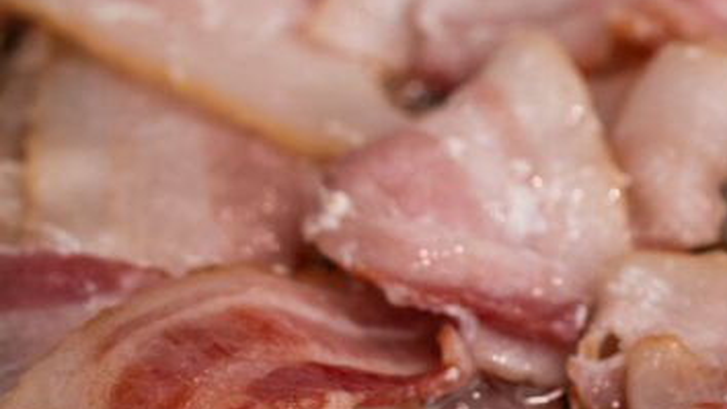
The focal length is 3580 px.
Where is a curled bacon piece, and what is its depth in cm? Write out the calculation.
Location: (487, 200)
Endpoints: (333, 262), (606, 151)
Size in pixels = √((606 - 333)² + (262 - 151)²) = 295 px
Real size ≈ 5.1 cm
Distance = focal length × real size / size in pixels = 3580 × 5.1 / 295 = 61.9 cm
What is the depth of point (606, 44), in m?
0.66
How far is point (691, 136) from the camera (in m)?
0.63
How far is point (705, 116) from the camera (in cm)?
63.0
